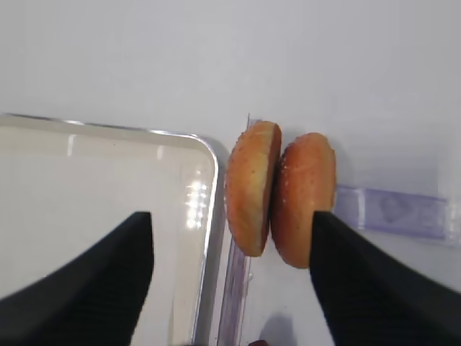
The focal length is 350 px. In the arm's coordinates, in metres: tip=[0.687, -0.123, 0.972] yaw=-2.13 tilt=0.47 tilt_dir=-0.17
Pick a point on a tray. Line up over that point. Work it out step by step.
Tray: pixel (205, 216)
Going straight down, the gripper lands at: (256, 213)
Error right in the image ≈ -0.057 m
Error up in the image ≈ -0.013 m
Image right, in the arm's axes = (cos(yaw), sin(yaw)) = (cos(-2.13), sin(-2.13)) = (-0.531, -0.848)
Image up, in the arm's axes = (-sin(yaw), cos(yaw)) = (0.848, -0.531)
Move = error right × image right + error up × image up = -0.057 × (-0.531, -0.848) + (-0.013) × (0.848, -0.531) = (0.019, 0.055) m
Target = tip + move = (0.687, -0.123) + (0.019, 0.055) = (0.706, -0.068) m
Distance to move = √(0.019² + 0.055²) = 0.058 m
Lined up before the move (within 0.02 m)? 0.058 ≥ 0.02, so no
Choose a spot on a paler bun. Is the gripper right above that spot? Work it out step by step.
Paler bun: pixel (252, 187)
Going straight down, the gripper lands at: (256, 213)
Error right in the image ≈ -0.002 m
Error up in the image ≈ 0.015 m
Image right, in the arm's axes = (cos(yaw), sin(yaw)) = (cos(-2.13), sin(-2.13)) = (-0.531, -0.848)
Image up, in the arm's axes = (-sin(yaw), cos(yaw)) = (0.848, -0.531)
Move = error right × image right + error up × image up = -0.002 × (-0.531, -0.848) + 0.015 × (0.848, -0.531) = (0.014, -0.006) m
Target = tip + move = (0.687, -0.123) + (0.014, -0.006) = (0.701, -0.129) m
Distance to move = √(0.014² + (-0.006)²) = 0.015 m
Lined up (within 0.02 m)? 0.015 < 0.02, so yes
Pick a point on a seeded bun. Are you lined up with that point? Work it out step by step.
Seeded bun: pixel (304, 199)
Going straight down, the gripper lands at: (256, 213)
Error right in the image ≈ 0.027 m
Error up in the image ≈ 0.008 m
Image right, in the arm's axes = (cos(yaw), sin(yaw)) = (cos(-2.13), sin(-2.13)) = (-0.531, -0.848)
Image up, in the arm's axes = (-sin(yaw), cos(yaw)) = (0.848, -0.531)
Move = error right × image right + error up × image up = 0.027 × (-0.531, -0.848) + 0.008 × (0.848, -0.531) = (-0.008, -0.027) m
Target = tip + move = (0.687, -0.123) + (-0.008, -0.027) = (0.679, -0.150) m
Distance to move = √((-0.008)² + (-0.027)²) = 0.028 m
Lined up (within 0.02 m)? 0.028 ≥ 0.02, so no
